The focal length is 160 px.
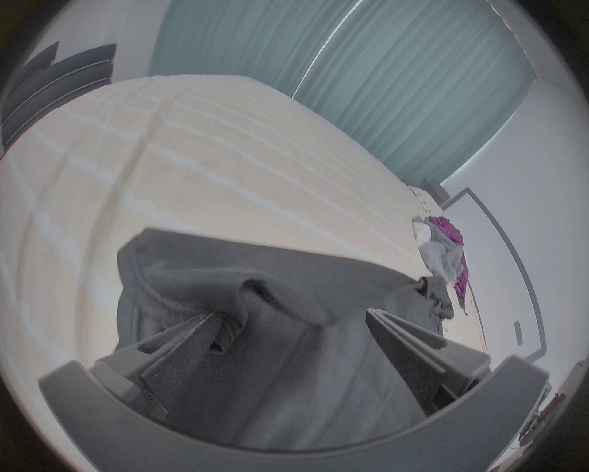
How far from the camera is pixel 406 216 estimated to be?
20.76 inches

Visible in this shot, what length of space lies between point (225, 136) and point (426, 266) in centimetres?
57.6

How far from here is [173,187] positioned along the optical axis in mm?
133

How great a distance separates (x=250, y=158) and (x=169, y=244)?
0.565ft

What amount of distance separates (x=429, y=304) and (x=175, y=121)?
0.577m

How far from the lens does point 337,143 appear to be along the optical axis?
586 millimetres

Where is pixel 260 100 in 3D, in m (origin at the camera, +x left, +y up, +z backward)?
(0.120, 0.481, -0.454)

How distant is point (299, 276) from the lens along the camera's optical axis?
0.492ft

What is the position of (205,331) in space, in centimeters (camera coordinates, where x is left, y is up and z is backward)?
(4.7, -5.1, -7.0)

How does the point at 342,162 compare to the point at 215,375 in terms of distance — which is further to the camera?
the point at 342,162

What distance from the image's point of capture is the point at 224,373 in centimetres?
7.7

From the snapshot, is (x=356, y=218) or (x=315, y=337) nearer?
(x=315, y=337)

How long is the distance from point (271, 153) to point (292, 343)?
27.5 cm

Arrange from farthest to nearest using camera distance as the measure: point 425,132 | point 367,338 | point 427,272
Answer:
point 425,132, point 427,272, point 367,338

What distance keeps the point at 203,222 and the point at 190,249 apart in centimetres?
3.3

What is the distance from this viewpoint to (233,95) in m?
0.375

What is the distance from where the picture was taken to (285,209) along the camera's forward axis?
199mm

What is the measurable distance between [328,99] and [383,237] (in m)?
1.307

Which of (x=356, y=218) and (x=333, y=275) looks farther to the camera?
(x=356, y=218)

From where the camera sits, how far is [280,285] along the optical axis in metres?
0.129

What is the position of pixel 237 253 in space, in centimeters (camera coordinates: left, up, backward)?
(4.8, -1.5, -13.0)

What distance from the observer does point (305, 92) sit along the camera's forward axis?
997 mm

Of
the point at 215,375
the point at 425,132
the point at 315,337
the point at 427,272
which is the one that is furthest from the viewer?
the point at 425,132
